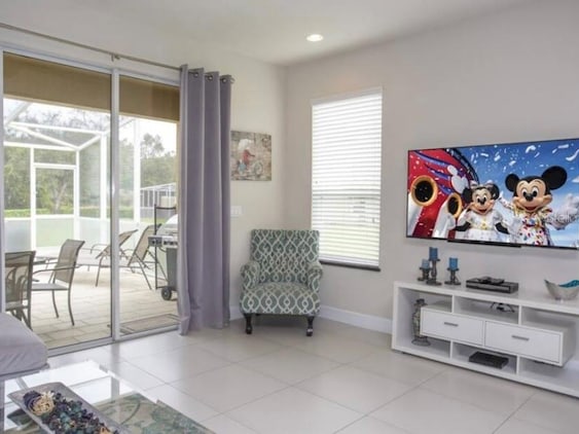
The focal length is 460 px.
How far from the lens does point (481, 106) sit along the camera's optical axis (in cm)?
385

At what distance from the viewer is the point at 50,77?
3.63 meters

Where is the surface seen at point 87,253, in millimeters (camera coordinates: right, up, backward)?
(-1731, -314, -3946)

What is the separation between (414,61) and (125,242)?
3090 mm

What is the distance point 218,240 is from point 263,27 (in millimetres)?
1999

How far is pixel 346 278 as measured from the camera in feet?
15.9

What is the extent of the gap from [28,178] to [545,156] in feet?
12.6

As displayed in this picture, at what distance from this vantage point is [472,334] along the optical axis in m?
3.45

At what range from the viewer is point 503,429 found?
8.63 feet

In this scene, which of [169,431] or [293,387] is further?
[293,387]

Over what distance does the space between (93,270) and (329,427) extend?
2.46 m

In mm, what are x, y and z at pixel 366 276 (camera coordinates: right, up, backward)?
(771, -593, -4666)

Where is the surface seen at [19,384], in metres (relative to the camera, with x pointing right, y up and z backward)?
(-1.35, -0.84, -2.29)

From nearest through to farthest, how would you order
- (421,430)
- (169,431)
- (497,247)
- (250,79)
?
(169,431) < (421,430) < (497,247) < (250,79)

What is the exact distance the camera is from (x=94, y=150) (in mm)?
3915

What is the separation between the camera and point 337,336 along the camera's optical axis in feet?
14.3

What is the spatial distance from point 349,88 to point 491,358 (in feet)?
9.26

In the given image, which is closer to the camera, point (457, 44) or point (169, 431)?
point (169, 431)

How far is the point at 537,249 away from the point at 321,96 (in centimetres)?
261

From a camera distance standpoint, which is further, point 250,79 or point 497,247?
point 250,79

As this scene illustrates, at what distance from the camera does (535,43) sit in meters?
3.56

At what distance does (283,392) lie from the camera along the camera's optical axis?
3.08 m

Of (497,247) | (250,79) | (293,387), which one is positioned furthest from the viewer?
(250,79)
